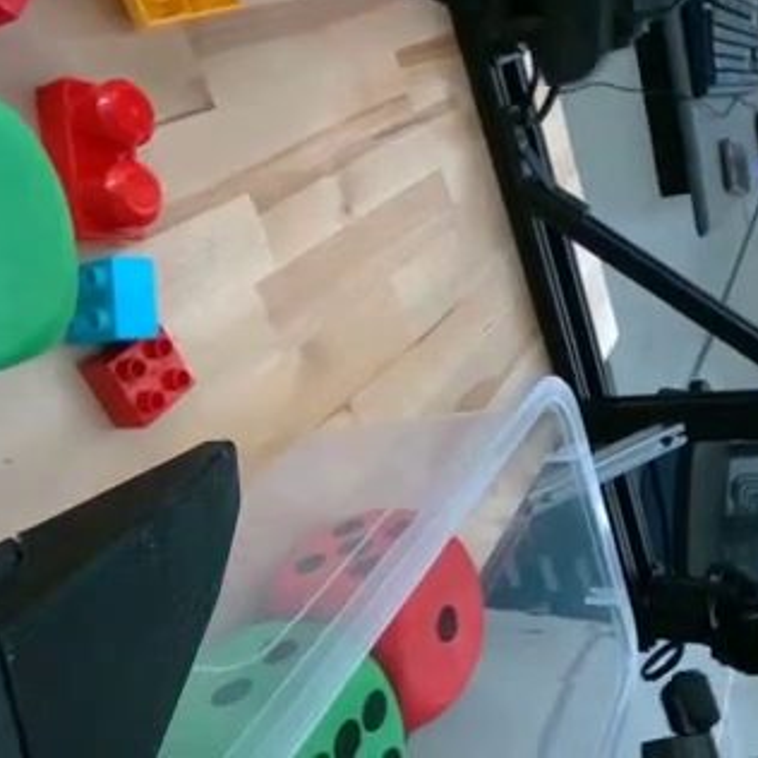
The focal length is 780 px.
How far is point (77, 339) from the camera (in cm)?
30.4
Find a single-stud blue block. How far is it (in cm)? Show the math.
Position in the image: (118, 303)
Opposite edges: (107, 257), (114, 341)
Span in the image = √((114 − 107)² + (341 − 257)²) = 84 px
True span ≈ 3.2 cm
Depth = focal length × true span / span in the image = 780 × 3.2 / 84 = 29.7 cm
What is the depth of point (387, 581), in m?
0.238
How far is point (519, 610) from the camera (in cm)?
43.1
